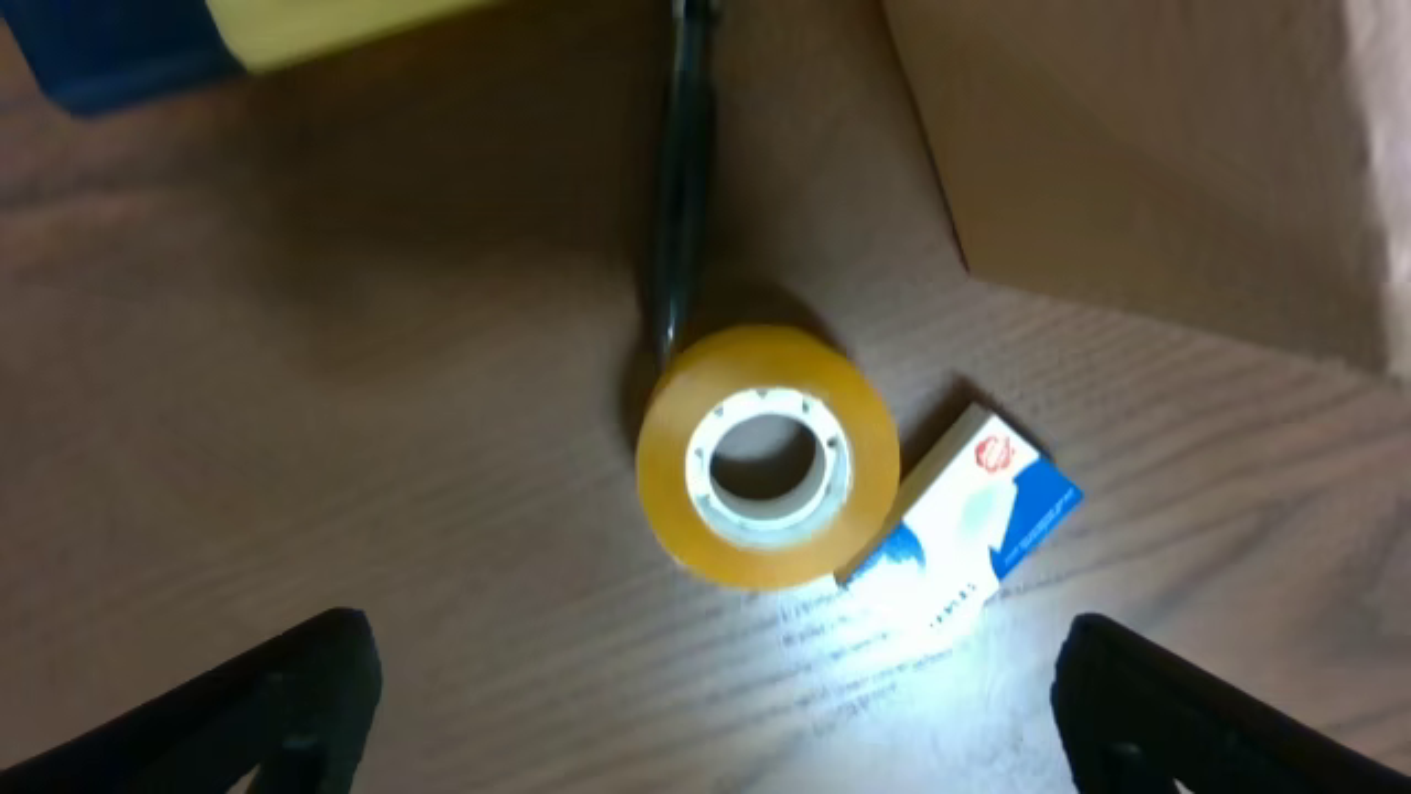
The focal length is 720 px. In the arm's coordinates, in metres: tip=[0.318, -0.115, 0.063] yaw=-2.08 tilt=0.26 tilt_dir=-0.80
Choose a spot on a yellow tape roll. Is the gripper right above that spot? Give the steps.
Yellow tape roll: pixel (757, 543)
Spot straight below the gripper: (687, 503)
Offset right in the picture ≈ 0.014 m
Offset up in the picture ≈ -0.009 m
Picture right, in the arm's axes = (cos(yaw), sin(yaw)) = (cos(-2.08), sin(-2.08)) = (-0.487, -0.873)
Picture up, in the arm's axes = (-sin(yaw), cos(yaw)) = (0.873, -0.487)
Move = offset right * picture right + offset up * picture up = 0.014 * (-0.487, -0.873) + (-0.009) * (0.873, -0.487) = (-0.015, -0.008) m
Goal = tip + move = (0.318, -0.115) + (-0.015, -0.008) = (0.303, -0.123) m
Length of the move = sqrt((-0.015)^2 + (-0.008)^2) = 0.017 m
Lined up (within 0.02 m)? 0.017 < 0.02, so yes
